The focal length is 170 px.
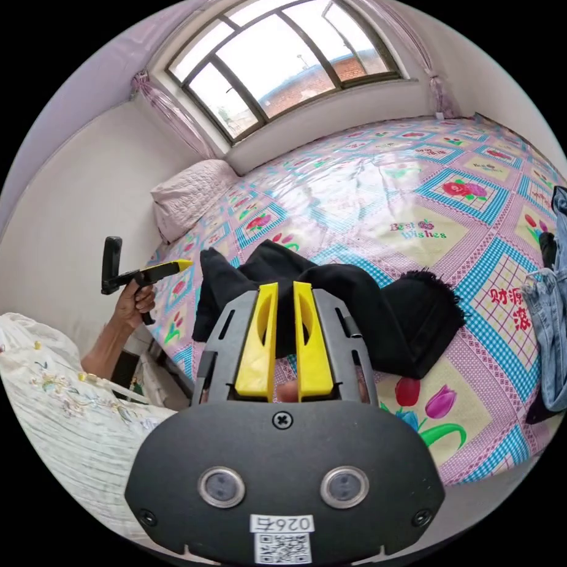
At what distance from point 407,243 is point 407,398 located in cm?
35.1

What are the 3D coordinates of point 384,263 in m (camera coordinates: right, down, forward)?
(0.241, -0.049, 0.370)

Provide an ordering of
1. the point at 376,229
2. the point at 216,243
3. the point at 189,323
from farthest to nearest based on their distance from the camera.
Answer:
the point at 216,243 > the point at 189,323 > the point at 376,229

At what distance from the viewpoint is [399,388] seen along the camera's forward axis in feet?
0.71

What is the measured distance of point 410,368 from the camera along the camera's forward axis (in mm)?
209

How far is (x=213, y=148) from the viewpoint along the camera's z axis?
2.01 meters

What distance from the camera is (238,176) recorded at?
91.03 inches

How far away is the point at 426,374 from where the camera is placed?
0.20 meters

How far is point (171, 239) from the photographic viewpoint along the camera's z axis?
1.97 m

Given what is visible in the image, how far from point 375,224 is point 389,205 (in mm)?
112

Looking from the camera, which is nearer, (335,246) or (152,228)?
(335,246)

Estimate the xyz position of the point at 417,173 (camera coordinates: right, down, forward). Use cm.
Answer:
(54.1, -45.5, 49.3)

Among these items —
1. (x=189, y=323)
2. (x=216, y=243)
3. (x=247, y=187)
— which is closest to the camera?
(x=189, y=323)

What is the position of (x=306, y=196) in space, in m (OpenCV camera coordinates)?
(0.110, -0.431, 0.794)

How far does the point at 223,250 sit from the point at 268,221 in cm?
28.9

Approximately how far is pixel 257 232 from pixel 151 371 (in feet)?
5.67

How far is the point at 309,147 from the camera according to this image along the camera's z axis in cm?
153.5

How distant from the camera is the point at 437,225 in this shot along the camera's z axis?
0.34 metres

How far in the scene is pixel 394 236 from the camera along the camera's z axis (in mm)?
399

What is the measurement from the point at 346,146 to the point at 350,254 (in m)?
1.20

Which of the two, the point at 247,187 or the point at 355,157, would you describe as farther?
the point at 247,187

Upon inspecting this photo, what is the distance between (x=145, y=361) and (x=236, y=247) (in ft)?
5.62

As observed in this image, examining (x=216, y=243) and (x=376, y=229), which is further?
(x=216, y=243)
